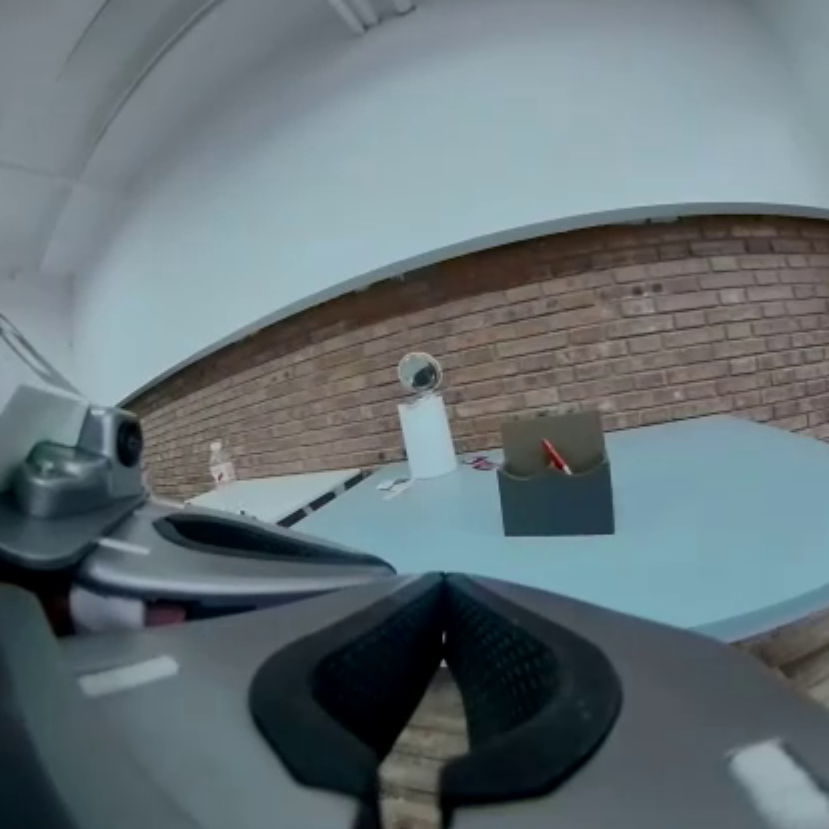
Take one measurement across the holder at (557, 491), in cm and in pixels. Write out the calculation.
Physical size ≈ 15.2 cm
Edges: (497, 479), (609, 471)
Size in pixels = √((609 − 497)² + (479 − 471)²) = 112 px
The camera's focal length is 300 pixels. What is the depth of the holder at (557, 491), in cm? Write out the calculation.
Distance from the camera = focal length × physical size / size in pixels = 300 × 15.2 / 112 = 40.7 cm
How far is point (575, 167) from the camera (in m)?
0.675
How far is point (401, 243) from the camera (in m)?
0.843
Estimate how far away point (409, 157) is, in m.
0.782
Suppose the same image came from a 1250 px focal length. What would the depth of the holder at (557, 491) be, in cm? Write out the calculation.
Distance from the camera = focal length × physical size / size in pixels = 1250 × 15.2 / 112 = 169.6 cm
